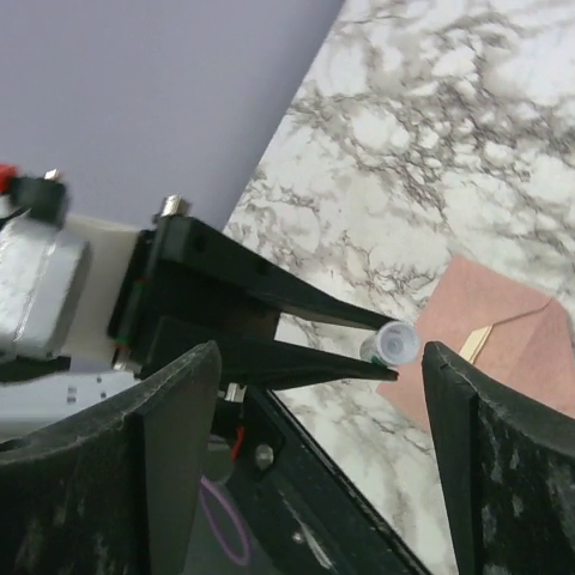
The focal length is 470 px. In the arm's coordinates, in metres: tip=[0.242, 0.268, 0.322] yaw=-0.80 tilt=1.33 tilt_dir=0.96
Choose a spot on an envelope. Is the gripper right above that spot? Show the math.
Envelope: pixel (506, 326)
Going straight down, the gripper lands at: (569, 431)
Error right in the picture ≈ -0.035 m
Error up in the picture ≈ 0.096 m
Picture right, in the arm's axes = (cos(yaw), sin(yaw)) = (cos(-0.80), sin(-0.80)) = (0.697, -0.717)
Picture up, in the arm's axes = (-sin(yaw), cos(yaw)) = (0.717, 0.697)
Move = error right × picture right + error up × picture up = -0.035 × (0.697, -0.717) + 0.096 × (0.717, 0.697) = (0.044, 0.092) m
Goal = tip + move = (0.242, 0.268) + (0.044, 0.092) = (0.286, 0.360) m
Length of the move = √(0.044² + 0.092²) = 0.102 m
Lined up (within 0.02 m)? 0.102 ≥ 0.02, so no
